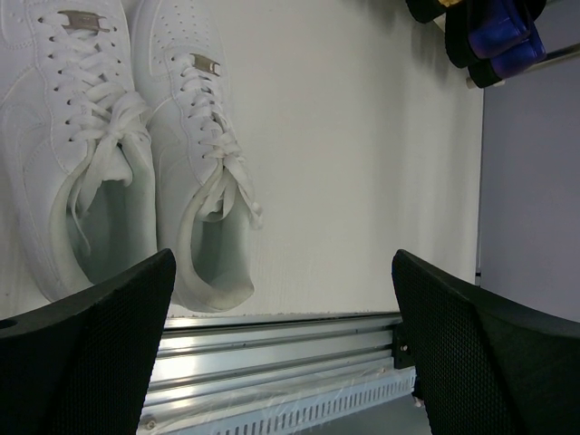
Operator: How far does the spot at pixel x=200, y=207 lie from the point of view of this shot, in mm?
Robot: Depth: 276 mm.
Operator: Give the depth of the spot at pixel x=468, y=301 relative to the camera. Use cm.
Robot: About 9 cm from the camera.
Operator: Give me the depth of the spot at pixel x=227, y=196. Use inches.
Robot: 11 in or so.
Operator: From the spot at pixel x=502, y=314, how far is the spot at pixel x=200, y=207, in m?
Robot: 0.23 m
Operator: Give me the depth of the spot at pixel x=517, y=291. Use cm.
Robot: Depth: 80 cm.
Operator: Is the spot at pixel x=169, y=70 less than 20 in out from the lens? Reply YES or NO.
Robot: YES
